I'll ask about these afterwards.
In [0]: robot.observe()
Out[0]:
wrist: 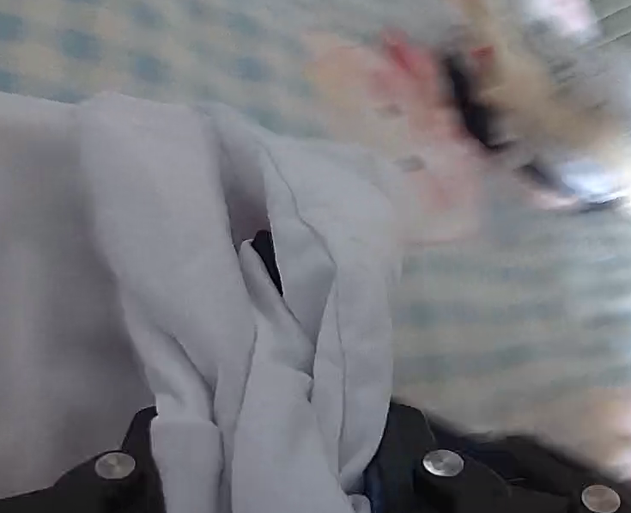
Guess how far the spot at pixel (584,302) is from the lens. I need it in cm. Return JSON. {"value_cm": 42.6}
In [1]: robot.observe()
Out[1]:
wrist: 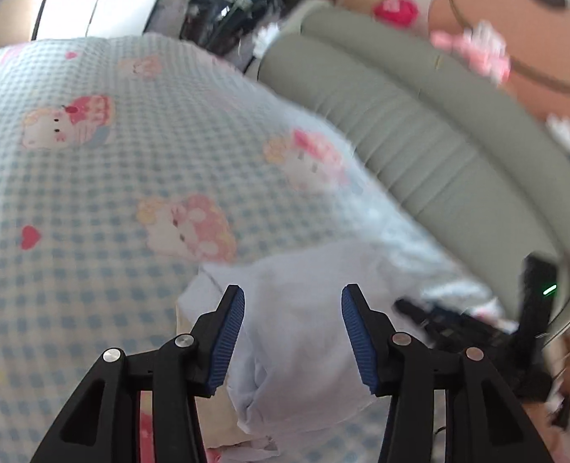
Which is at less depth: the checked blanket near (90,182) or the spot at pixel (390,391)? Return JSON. {"value": "spot at pixel (390,391)"}
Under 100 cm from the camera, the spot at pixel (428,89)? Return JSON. {"value": true}
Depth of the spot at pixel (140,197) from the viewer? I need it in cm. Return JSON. {"value_cm": 31.3}
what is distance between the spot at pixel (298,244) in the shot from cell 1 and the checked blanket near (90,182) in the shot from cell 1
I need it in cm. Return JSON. {"value_cm": 32.7}
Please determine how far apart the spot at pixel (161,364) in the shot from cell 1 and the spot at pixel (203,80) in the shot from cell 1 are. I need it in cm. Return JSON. {"value_cm": 70.3}
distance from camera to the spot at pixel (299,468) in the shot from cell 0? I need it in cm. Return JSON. {"value_cm": 8.2}
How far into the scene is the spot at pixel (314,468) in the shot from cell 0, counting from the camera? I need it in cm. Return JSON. {"value_cm": 8.2}
